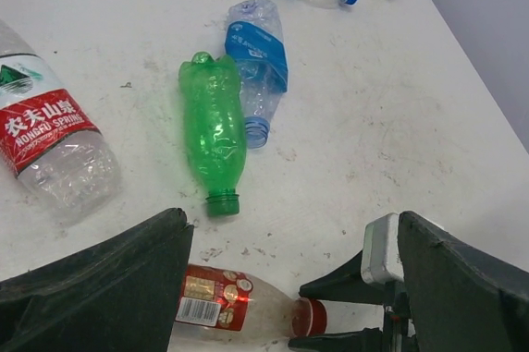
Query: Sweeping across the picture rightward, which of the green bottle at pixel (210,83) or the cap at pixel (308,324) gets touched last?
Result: The cap
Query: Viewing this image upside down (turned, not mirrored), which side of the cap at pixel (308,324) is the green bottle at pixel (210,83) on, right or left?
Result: Right
